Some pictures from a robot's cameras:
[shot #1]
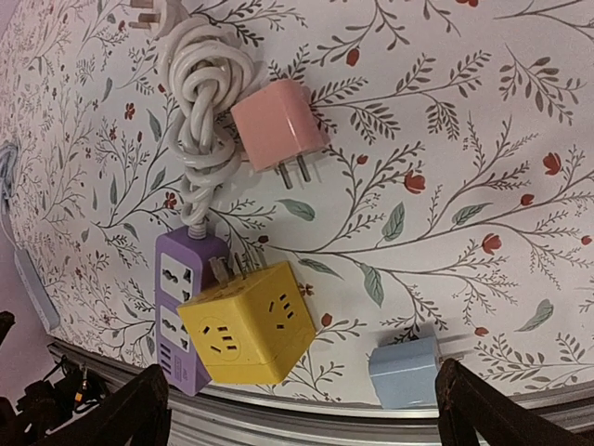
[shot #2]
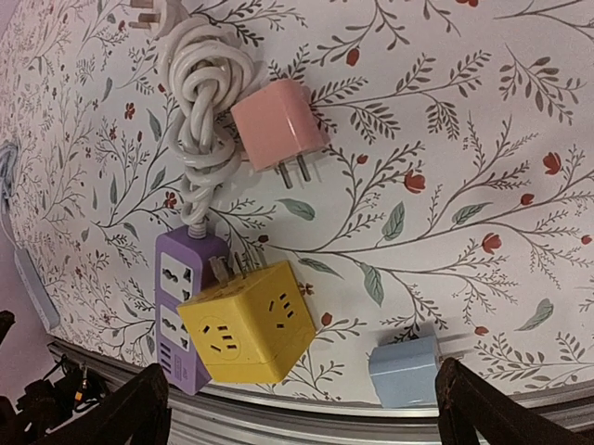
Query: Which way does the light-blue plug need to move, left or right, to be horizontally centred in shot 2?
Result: Left
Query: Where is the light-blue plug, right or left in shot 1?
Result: Right
